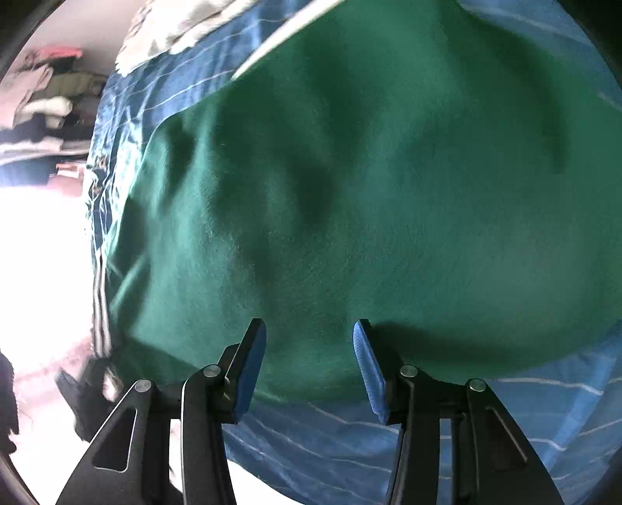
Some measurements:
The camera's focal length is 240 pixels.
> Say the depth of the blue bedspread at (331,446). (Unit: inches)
5.2 in
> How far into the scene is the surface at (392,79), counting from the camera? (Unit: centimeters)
8.8 cm
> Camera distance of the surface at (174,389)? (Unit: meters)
0.068 m
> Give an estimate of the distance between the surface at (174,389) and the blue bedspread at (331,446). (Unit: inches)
4.8 in
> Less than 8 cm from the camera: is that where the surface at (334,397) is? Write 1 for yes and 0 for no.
0
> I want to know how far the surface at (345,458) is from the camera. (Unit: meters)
0.126 m
